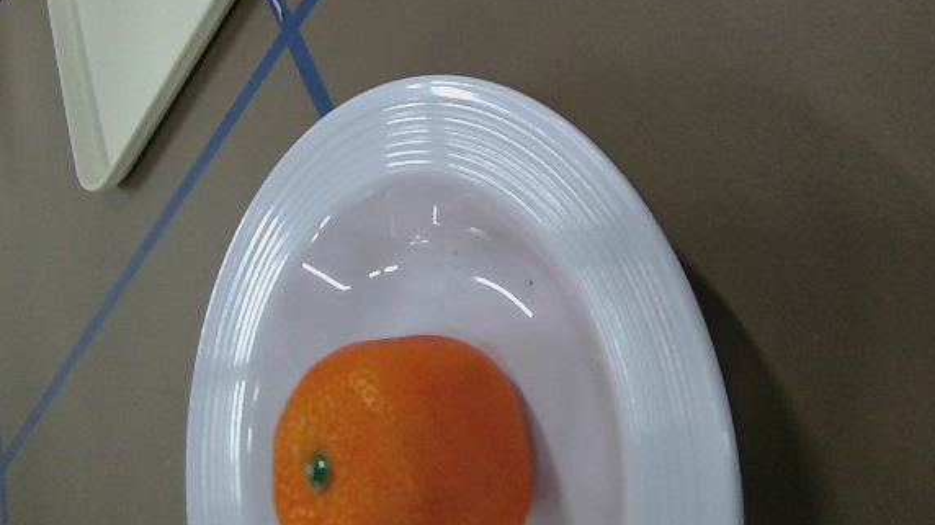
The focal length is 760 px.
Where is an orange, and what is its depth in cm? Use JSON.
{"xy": [401, 447], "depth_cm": 18.3}
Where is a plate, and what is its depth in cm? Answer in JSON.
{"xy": [442, 206], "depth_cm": 23.3}
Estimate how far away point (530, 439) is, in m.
0.21
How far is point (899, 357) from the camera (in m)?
0.17
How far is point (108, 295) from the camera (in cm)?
43.9
